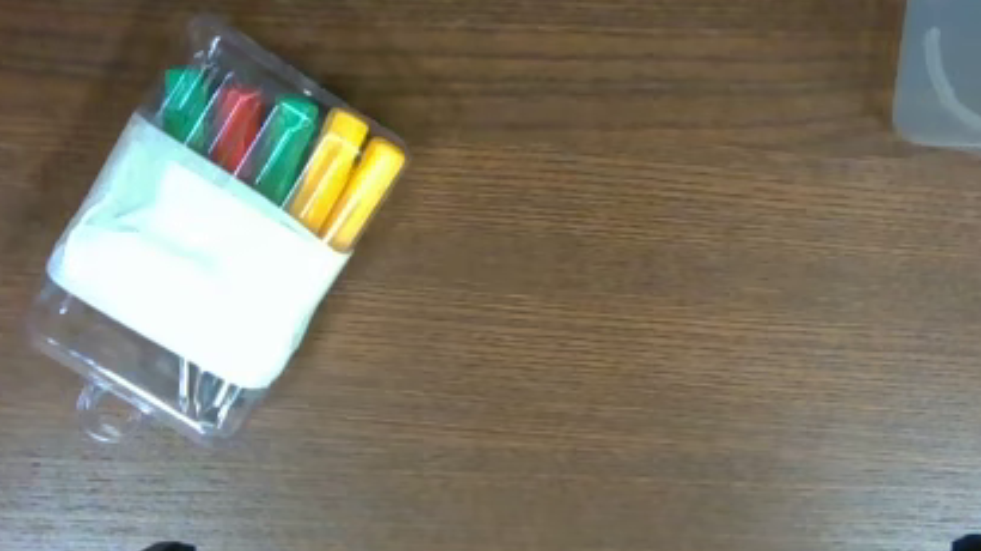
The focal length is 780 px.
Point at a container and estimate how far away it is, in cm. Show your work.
Location: (250, 173)
Opposite edges: (92, 191), (310, 320)
Size in the image = √((310 - 92)² + (320 - 191)²) = 253 px
Real size ≈ 6.9 cm
Depth = focal length · real size / size in the image = 780 · 6.9 / 253 = 21.3 cm
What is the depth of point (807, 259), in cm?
24.9
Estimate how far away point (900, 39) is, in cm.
24.1
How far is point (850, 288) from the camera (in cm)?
25.1
